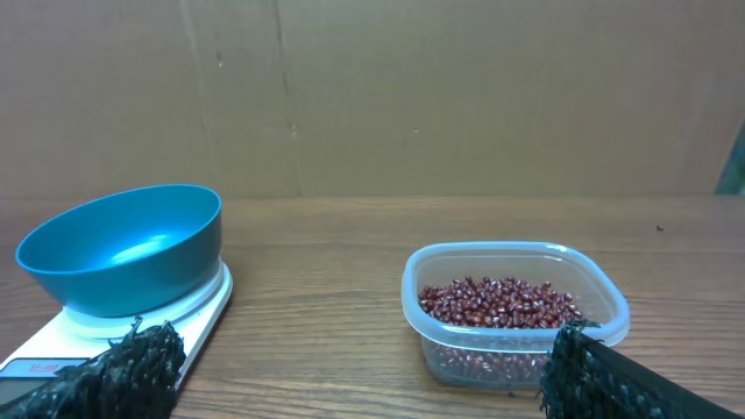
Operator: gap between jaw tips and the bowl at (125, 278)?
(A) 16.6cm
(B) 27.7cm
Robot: (B)
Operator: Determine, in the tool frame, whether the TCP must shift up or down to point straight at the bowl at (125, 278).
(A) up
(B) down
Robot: (B)
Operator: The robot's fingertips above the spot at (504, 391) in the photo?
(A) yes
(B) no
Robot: (A)
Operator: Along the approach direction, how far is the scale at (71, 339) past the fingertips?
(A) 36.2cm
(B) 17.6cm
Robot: (B)
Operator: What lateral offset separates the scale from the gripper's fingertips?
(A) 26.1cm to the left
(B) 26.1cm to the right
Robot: (A)
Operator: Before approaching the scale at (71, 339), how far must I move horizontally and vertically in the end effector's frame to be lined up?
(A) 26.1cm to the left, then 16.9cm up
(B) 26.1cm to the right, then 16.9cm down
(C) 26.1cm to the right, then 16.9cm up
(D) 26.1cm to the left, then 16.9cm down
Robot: (D)
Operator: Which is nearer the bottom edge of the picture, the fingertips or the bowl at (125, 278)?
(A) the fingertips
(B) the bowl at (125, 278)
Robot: (A)
